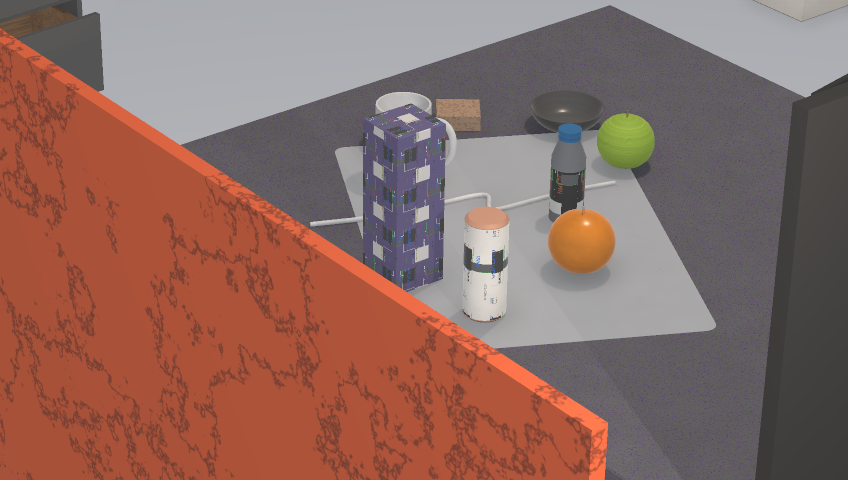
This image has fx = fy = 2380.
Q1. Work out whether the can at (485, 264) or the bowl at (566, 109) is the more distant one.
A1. The bowl

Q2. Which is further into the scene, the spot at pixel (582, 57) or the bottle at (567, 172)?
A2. The spot at pixel (582, 57)

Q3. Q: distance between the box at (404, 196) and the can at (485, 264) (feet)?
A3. 0.4 feet

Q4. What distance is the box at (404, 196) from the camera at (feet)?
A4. 9.4 feet

